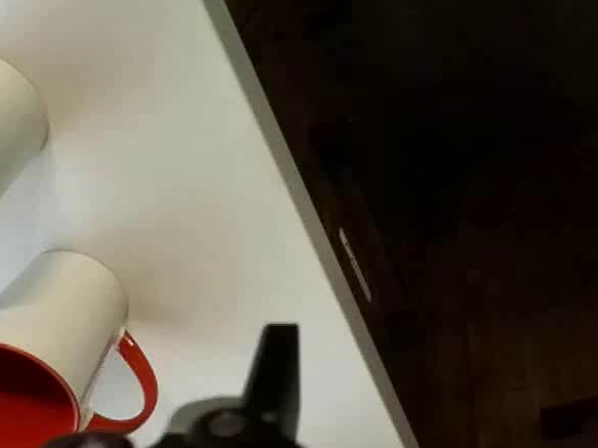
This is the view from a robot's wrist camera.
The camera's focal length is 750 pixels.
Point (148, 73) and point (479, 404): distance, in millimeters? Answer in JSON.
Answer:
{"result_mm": 505}
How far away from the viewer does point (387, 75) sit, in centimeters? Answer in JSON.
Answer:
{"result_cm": 132.8}
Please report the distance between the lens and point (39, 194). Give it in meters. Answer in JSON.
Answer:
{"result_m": 0.504}
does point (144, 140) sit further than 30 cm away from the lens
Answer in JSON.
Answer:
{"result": true}
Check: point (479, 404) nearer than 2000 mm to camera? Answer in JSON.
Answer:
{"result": true}
